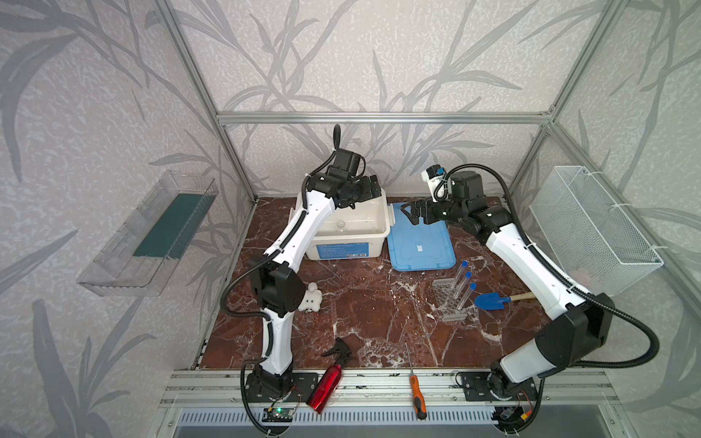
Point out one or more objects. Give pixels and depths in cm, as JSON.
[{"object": "clear test tube rack", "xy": [445, 303], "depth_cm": 91.2}]
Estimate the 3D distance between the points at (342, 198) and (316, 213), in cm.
8.9
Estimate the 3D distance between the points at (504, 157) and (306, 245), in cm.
96.0
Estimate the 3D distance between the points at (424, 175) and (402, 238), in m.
0.421
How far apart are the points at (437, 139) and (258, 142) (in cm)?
70.7
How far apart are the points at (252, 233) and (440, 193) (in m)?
0.793
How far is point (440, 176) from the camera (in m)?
0.686
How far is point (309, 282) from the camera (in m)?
0.956
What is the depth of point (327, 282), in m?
0.965
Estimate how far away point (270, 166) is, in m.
1.156
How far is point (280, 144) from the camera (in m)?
1.069
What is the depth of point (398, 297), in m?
0.931
